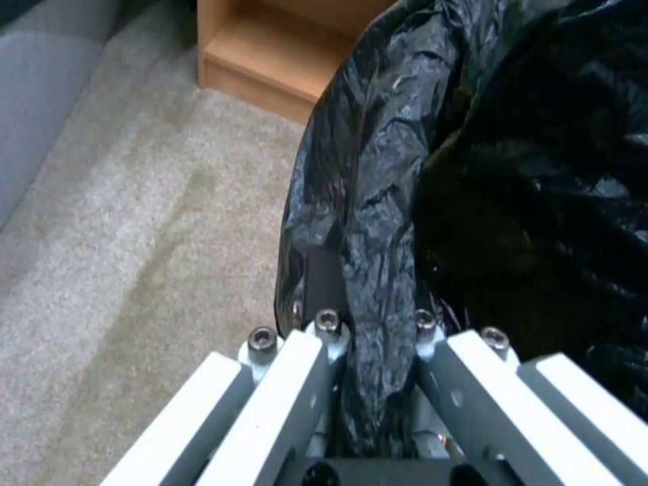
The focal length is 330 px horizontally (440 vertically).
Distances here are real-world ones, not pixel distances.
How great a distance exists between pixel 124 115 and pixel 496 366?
695 millimetres

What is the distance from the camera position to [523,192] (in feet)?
0.67

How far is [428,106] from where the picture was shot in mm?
116

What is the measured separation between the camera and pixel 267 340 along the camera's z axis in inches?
3.75

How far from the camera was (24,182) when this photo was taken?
0.47 metres

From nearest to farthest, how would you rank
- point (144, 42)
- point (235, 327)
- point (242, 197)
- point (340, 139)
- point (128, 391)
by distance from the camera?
point (340, 139) → point (128, 391) → point (235, 327) → point (242, 197) → point (144, 42)

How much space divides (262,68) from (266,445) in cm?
71.5

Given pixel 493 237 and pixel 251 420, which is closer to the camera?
pixel 251 420

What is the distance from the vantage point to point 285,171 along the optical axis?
0.65 m

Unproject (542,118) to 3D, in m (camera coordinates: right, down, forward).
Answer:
(0.119, -0.052, 0.182)

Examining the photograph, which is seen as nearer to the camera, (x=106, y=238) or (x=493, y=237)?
(x=493, y=237)

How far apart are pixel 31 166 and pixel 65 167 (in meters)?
0.04

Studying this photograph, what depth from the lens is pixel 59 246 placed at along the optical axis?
0.45m

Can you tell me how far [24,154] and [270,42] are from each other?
0.49 m

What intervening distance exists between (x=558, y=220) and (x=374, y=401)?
0.580ft

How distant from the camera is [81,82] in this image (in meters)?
0.59

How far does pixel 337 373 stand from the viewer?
3.85 inches

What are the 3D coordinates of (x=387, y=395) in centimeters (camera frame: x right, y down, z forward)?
(1.7, 3.1, 8.9)

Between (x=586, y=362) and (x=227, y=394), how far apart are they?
0.745ft

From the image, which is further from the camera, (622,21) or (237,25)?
(237,25)

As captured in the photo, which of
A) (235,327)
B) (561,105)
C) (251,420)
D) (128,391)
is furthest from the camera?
(235,327)

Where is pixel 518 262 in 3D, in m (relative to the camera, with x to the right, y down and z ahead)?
(0.127, 0.009, 0.219)

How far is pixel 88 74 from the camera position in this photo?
619 mm
